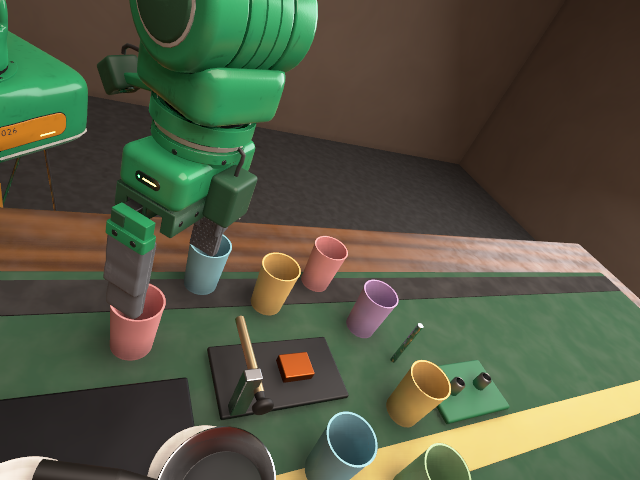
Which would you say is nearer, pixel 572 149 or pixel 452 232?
pixel 452 232

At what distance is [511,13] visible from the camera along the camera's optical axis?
3.014 metres

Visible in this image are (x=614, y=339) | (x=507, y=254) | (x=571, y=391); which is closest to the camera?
(x=571, y=391)

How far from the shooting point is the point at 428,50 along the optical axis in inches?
117.57

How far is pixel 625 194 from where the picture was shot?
270.0 cm

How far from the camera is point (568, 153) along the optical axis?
9.949 ft

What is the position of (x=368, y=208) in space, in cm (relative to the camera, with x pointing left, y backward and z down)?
(-30.8, -262.5, -20.0)

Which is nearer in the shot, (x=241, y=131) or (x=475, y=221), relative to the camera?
(x=241, y=131)

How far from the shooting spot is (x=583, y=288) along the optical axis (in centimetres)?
110.9

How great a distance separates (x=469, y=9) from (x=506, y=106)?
37.48 inches

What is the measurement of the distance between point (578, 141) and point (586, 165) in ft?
0.630

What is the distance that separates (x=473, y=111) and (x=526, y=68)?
500mm

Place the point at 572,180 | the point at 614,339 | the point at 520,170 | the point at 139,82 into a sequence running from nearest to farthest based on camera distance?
the point at 139,82
the point at 614,339
the point at 572,180
the point at 520,170

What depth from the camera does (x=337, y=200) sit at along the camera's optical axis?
2.557 meters

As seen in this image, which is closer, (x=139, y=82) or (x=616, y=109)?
(x=139, y=82)

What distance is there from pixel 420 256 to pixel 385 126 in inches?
100.92

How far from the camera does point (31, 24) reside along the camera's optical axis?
2.099 m

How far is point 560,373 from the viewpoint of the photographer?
31.34 inches

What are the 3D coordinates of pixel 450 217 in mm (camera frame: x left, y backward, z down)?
(-939, -2970, -162)

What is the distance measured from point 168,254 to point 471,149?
11.931ft

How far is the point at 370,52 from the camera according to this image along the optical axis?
2842 mm

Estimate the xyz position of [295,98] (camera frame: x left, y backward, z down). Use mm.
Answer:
(171, -2883, -988)

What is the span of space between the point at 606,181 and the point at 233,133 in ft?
10.658
